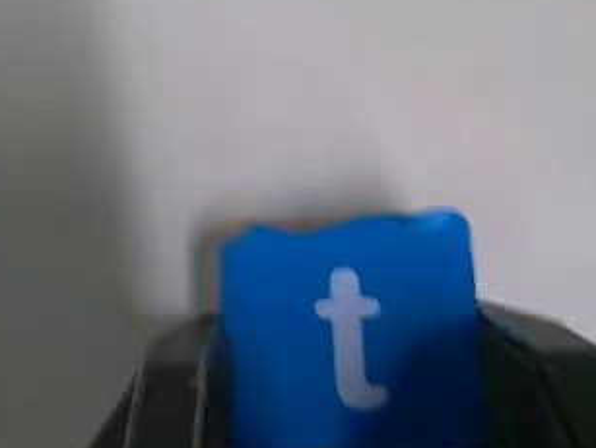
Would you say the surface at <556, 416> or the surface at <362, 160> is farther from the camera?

That's the surface at <362, 160>.

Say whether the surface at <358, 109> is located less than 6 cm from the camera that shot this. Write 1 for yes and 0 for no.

0

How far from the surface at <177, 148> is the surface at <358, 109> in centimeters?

roughly 2.8 cm

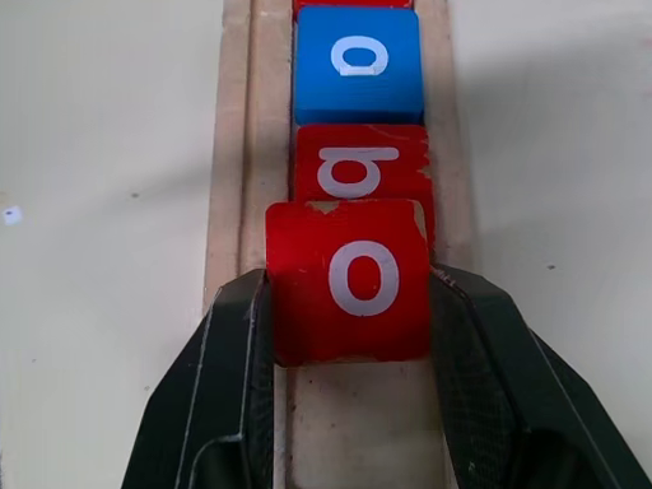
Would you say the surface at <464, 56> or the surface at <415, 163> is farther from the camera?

That's the surface at <464, 56>.

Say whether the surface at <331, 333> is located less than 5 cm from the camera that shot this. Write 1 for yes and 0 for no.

0

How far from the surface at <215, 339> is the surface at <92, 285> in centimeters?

roughly 6.1 cm

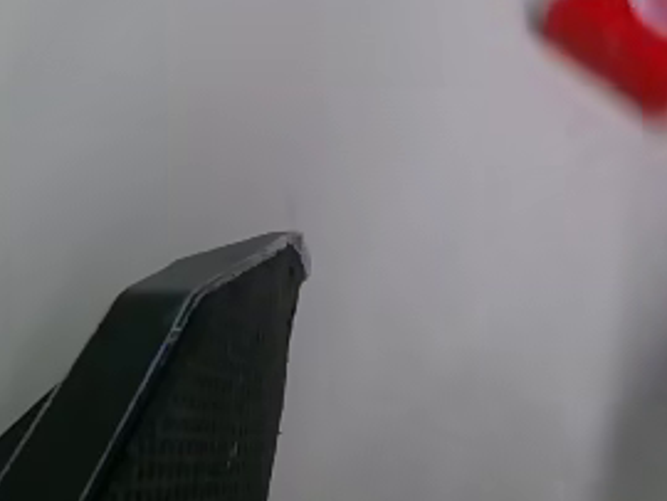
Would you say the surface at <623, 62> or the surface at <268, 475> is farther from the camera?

That's the surface at <623, 62>.

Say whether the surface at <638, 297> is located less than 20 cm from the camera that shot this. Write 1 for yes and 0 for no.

1

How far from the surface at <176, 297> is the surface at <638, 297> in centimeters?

roughly 8.4 cm

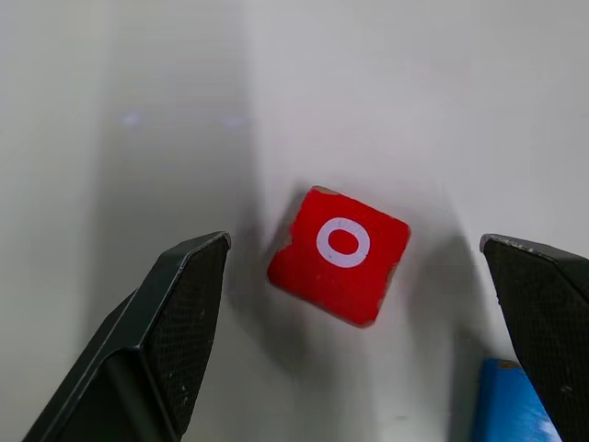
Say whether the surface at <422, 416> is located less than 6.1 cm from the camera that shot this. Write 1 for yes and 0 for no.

0

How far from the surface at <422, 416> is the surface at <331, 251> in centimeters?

roughly 4.9 cm

